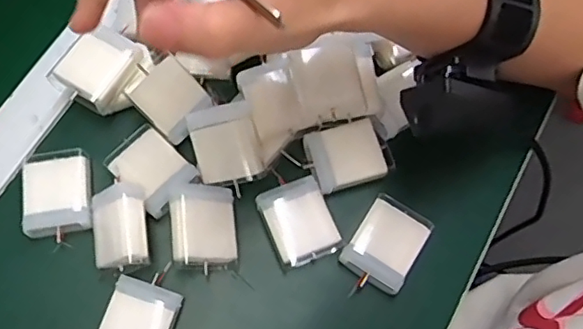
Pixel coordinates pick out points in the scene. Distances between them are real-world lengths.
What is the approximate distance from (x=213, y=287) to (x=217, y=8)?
209 mm

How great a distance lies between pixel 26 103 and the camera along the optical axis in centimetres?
38.6

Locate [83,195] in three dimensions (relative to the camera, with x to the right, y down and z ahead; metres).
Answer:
(-0.135, 0.020, 0.352)

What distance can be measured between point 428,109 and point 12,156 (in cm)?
27.3

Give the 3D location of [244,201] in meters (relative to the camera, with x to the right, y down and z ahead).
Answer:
(-0.031, 0.024, 0.366)

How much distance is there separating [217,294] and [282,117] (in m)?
0.121

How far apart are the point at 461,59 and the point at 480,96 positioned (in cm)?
2.5

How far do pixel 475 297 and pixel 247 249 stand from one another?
0.636 feet

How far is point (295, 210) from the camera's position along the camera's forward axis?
35.7 centimetres

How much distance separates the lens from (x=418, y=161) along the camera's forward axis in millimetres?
392

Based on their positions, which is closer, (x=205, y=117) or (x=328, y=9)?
(x=328, y=9)

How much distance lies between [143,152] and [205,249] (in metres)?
0.080

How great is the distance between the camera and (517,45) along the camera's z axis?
12.20 inches

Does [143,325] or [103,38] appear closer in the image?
[143,325]

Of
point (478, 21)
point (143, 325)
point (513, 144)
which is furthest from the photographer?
point (513, 144)

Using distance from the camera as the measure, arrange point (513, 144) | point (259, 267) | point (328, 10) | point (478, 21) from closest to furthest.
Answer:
point (328, 10), point (478, 21), point (259, 267), point (513, 144)

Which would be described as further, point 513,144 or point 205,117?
point 513,144

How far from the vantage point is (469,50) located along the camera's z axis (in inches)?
12.26

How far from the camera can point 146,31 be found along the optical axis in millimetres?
190

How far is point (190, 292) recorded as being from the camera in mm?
351

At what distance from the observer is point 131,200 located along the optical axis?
0.332m

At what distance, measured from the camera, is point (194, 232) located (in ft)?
1.098

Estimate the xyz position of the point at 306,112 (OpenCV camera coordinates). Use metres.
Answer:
(0.009, -0.033, 0.361)
